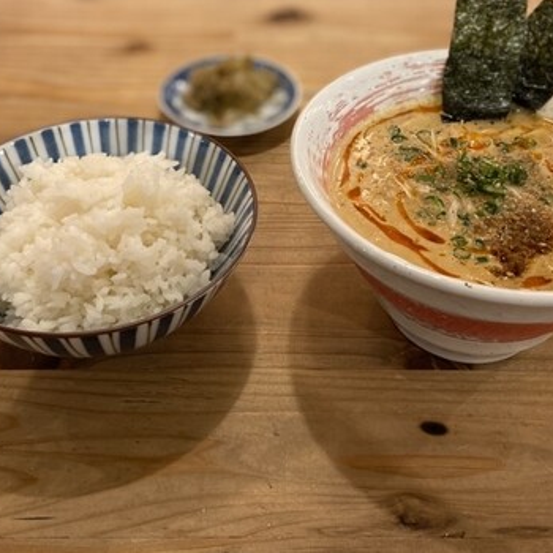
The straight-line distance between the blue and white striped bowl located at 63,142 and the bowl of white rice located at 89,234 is eight centimetres.
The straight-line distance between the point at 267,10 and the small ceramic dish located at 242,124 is sixteen centimetres.
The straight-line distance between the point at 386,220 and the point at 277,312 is eight centimetres.
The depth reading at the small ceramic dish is sixty-nine centimetres.
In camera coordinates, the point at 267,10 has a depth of eighty-two centimetres.
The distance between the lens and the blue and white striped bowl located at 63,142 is fifty-eight centimetres.
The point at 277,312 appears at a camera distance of fifty-five centimetres.
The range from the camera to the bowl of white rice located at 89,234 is fifty-two centimetres.
